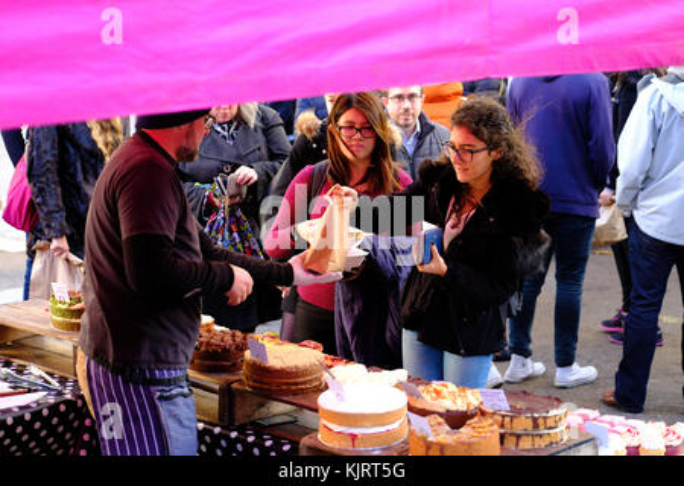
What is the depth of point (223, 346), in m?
3.29
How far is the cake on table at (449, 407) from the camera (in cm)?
270.9
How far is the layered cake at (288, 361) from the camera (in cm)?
304.9
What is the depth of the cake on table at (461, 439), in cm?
239.3
